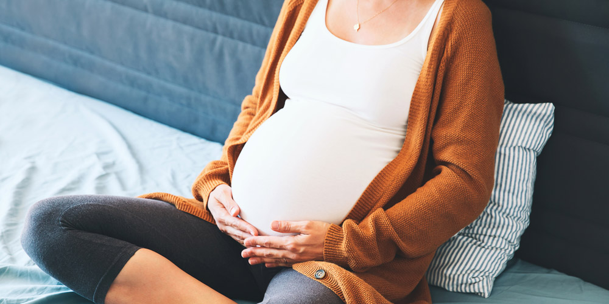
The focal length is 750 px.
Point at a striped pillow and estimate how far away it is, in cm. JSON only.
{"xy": [502, 207], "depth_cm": 144.8}
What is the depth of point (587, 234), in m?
1.47
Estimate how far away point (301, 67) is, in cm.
141.6
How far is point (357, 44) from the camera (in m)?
1.38
